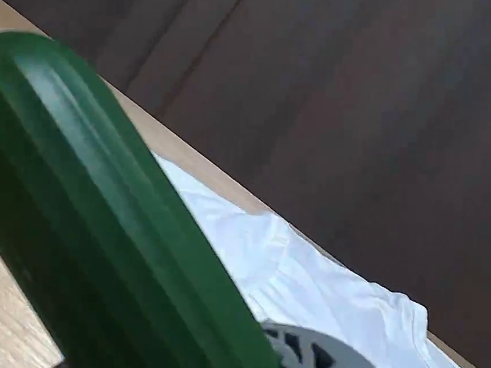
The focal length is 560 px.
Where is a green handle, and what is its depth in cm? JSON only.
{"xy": [44, 157], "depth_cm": 8.1}
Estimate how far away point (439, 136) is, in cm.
101.4
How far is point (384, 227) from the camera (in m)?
1.056
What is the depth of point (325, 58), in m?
1.030
